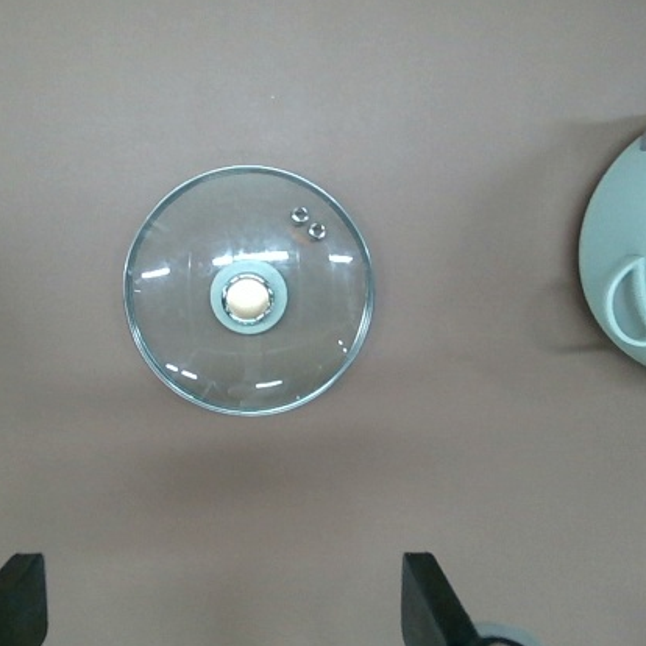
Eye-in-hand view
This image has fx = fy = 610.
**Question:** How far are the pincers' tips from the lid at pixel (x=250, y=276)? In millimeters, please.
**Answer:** 402mm

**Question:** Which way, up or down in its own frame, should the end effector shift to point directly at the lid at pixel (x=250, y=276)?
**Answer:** up

